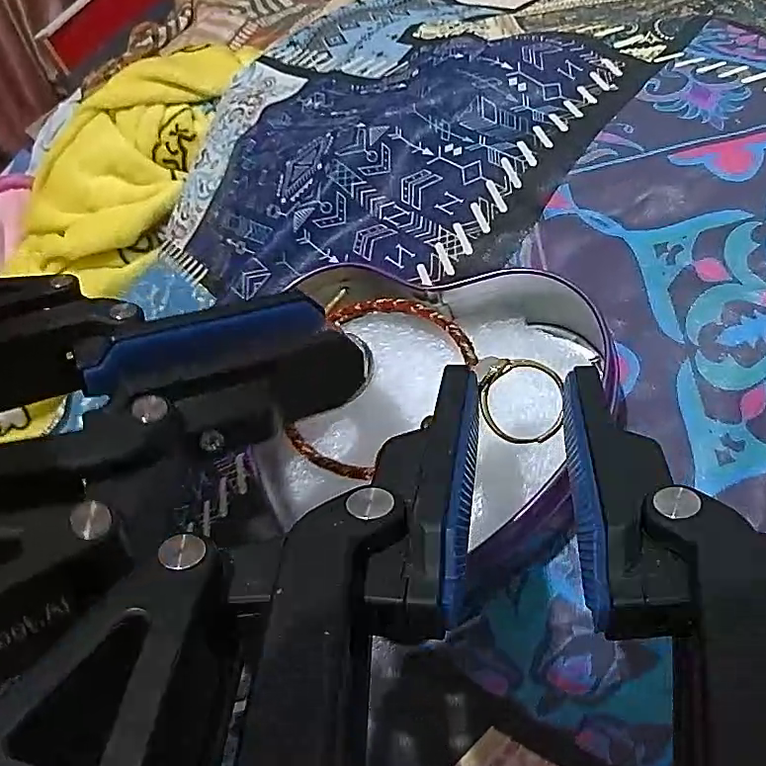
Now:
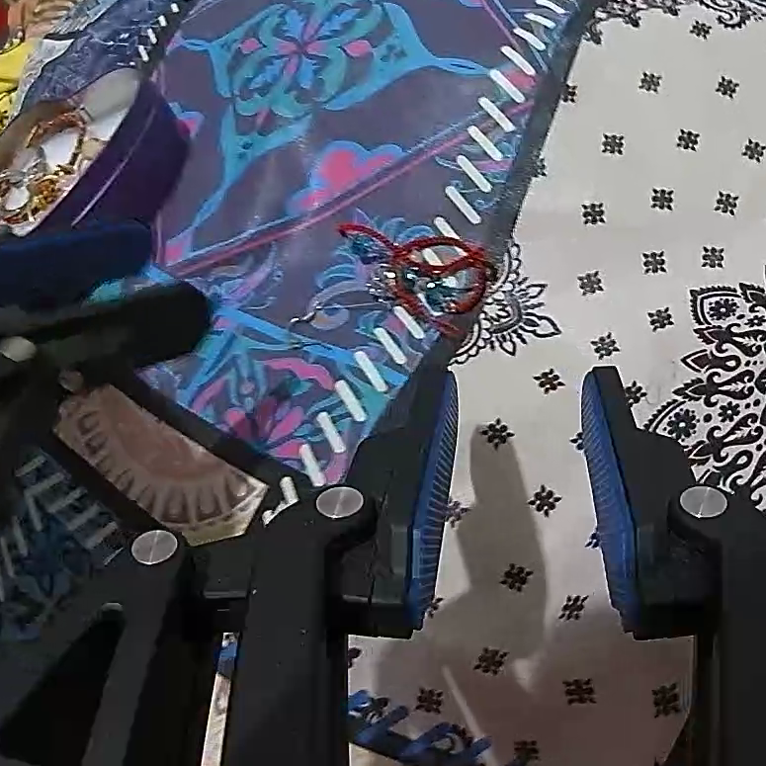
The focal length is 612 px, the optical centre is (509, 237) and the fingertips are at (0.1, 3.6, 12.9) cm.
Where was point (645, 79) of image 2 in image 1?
out of view
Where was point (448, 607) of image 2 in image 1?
out of view
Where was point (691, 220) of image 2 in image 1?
out of view
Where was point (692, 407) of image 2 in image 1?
out of view
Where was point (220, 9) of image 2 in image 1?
[631, 174]
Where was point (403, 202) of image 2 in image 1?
out of view
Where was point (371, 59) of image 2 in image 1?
out of view
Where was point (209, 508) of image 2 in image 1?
out of view
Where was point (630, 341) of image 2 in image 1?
out of view
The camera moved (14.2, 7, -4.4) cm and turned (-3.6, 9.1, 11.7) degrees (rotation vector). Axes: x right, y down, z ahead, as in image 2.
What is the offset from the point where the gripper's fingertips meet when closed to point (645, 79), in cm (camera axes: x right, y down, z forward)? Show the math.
Same point in image 1: out of view, so can't triangulate
Depth by eye ~ 18.4 cm
Right of the camera ~ 4.3 cm
Down from the camera ~ -4.9 cm
From the fingertips = (right, down, depth) - fingertips = (4.3, -4.9, 18.4) - (0.1, 3.6, 12.9) = (4.2, -8.5, 5.5) cm
If I closed now, would that point be between the fingertips? no
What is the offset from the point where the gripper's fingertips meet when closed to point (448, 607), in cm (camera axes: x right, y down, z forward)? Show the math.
Same point in image 1: out of view, so can't triangulate
Depth by eye ~ 12.5 cm
Right of the camera ~ -1.5 cm
Down from the camera ~ 8.7 cm
From the fingertips = (right, down, depth) - fingertips = (-1.5, 8.7, 12.5) - (0.1, 3.6, 12.9) = (-1.6, 5.1, -0.4) cm
If I closed now, would that point be between the fingertips? no
